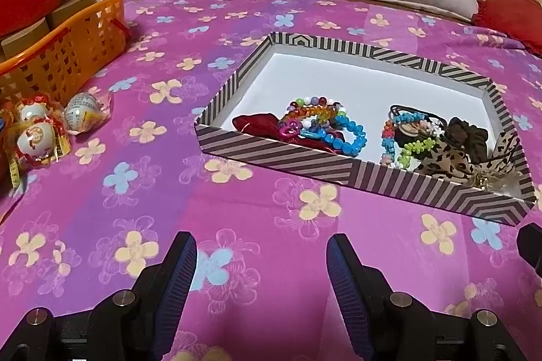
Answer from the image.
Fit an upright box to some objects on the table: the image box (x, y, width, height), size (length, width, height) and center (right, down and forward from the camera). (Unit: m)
- striped cardboard box: [196, 32, 340, 194]; [0.315, 0.093, 0.031]; [0.096, -0.026, 0.271] m

